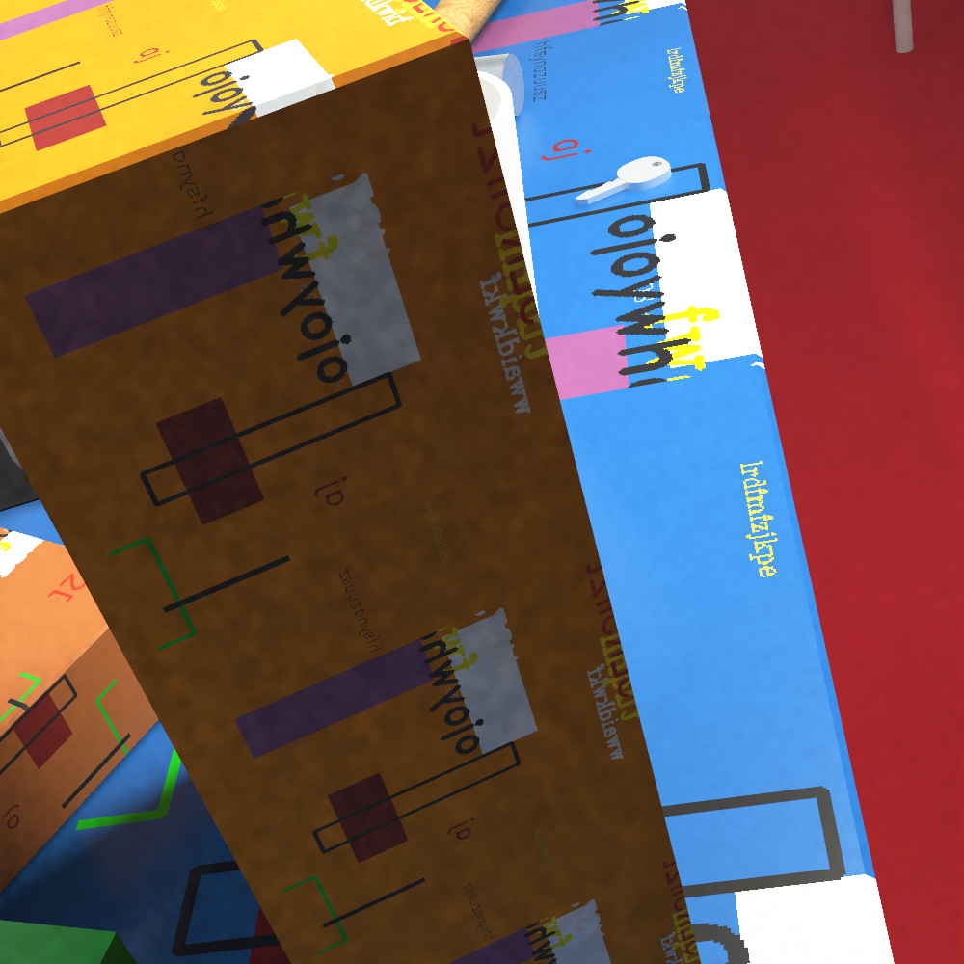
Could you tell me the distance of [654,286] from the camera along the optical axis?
0.502 meters

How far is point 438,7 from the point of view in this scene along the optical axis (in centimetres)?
70.2

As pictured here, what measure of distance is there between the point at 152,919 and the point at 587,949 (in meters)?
0.155

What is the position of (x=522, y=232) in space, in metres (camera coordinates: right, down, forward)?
(0.012, -0.072, 0.420)

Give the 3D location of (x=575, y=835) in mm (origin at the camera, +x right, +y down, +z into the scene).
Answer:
(13, 49, 200)

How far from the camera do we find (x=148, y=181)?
0.133 meters

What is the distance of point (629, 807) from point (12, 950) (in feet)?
0.470

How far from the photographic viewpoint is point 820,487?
1.572 m

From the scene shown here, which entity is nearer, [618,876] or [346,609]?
[346,609]

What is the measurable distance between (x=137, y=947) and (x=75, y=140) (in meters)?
0.241

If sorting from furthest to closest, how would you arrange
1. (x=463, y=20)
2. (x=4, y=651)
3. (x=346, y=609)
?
(x=463, y=20)
(x=4, y=651)
(x=346, y=609)

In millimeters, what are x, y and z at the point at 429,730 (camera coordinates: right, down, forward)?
(-7, 31, 181)

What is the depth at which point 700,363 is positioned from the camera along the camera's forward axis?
45.9cm

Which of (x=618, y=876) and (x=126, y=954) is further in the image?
(x=126, y=954)

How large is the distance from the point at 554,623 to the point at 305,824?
4.0cm

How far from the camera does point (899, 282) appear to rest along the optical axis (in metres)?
1.845

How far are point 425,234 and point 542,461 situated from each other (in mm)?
32

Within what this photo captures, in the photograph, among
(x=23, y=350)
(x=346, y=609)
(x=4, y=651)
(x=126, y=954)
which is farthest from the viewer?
(x=4, y=651)

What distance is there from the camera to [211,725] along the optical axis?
0.169 meters

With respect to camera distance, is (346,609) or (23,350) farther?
(346,609)

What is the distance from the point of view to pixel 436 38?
13.6 centimetres

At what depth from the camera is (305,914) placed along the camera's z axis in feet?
0.624

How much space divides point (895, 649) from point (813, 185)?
37.00 inches
